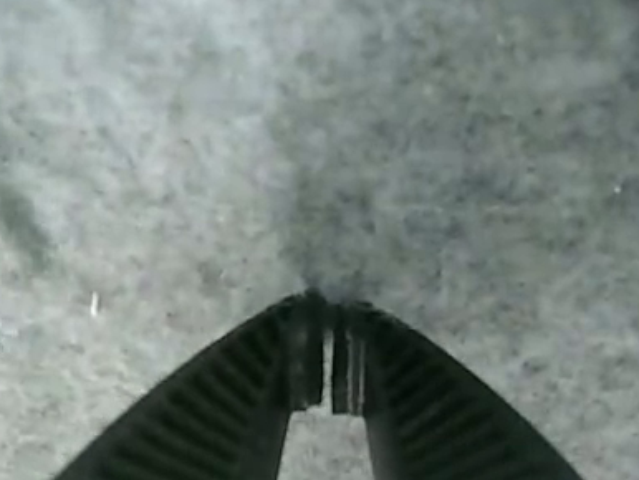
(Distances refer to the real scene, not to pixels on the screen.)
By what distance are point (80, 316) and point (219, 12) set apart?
2.42 inches

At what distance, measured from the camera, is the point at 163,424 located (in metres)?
0.098

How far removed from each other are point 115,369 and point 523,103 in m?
0.086

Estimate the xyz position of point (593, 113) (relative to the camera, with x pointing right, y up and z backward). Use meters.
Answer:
(0.037, 0.017, -0.100)

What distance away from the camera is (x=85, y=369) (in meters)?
0.140

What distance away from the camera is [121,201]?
11.8 cm

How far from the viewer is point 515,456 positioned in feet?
0.299

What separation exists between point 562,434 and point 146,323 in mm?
76

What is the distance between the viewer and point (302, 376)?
11.3cm

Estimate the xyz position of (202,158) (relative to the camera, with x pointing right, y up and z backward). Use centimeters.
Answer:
(-1.7, 1.2, -11.1)

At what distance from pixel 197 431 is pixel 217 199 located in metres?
0.035

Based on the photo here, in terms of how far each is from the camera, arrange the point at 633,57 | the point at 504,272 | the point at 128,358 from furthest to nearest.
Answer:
the point at 128,358 > the point at 504,272 > the point at 633,57

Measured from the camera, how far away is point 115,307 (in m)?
0.130

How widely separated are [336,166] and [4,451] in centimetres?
9.4

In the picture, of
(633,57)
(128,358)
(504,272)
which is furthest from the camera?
(128,358)

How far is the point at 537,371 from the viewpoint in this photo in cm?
12.7

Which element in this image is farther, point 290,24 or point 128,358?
point 128,358

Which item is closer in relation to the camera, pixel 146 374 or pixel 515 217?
pixel 515 217

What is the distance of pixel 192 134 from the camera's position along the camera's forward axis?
109mm

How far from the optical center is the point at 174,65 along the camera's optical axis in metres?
0.103

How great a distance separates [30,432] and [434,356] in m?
0.085

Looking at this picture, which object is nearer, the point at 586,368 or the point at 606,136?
the point at 606,136

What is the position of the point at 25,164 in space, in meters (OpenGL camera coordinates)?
(-0.044, 0.011, -0.116)
